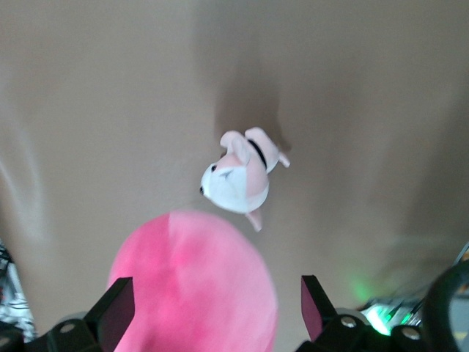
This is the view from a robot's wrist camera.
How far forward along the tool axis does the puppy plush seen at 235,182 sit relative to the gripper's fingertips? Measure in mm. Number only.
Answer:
287
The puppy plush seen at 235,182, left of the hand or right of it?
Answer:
right
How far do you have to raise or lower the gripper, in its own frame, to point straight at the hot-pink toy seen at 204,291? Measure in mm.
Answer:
down: 21
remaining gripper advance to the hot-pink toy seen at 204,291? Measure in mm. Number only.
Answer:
26
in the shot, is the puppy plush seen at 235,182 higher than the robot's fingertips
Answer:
yes
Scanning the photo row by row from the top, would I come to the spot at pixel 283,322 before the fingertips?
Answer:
no
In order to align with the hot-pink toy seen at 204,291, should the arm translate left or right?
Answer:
left
